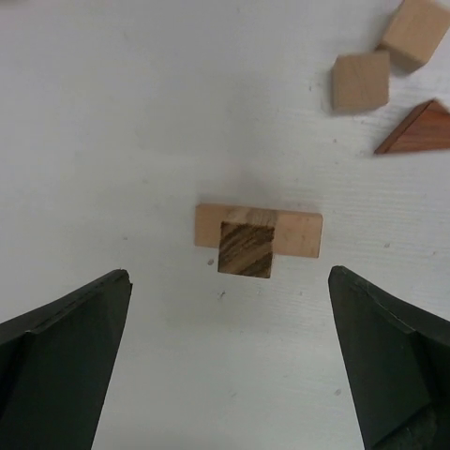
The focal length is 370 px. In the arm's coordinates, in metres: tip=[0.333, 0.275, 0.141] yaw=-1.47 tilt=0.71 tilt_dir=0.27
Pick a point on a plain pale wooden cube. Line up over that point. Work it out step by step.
Plain pale wooden cube: at (359, 75)
Going straight down, the gripper lands at: (246, 246)
Error right in the image: about 0.062 m
Error up in the image: about 0.094 m
Image right, in the arm's axes = (cos(yaw), sin(yaw)) = (cos(-1.47), sin(-1.47)) = (0.101, -0.995)
Image up, in the arm's axes = (-sin(yaw), cos(yaw)) = (0.995, 0.101)
Move = error right * image right + error up * image up = 0.062 * (0.101, -0.995) + 0.094 * (0.995, 0.101) = (0.100, -0.052) m
Target = tip + move = (0.333, 0.275) + (0.100, -0.052) = (0.433, 0.223) m
Length of the move = sqrt(0.100^2 + (-0.052)^2) = 0.113 m
Already lined up (within 0.02 m)? 0.113 >= 0.02, so no
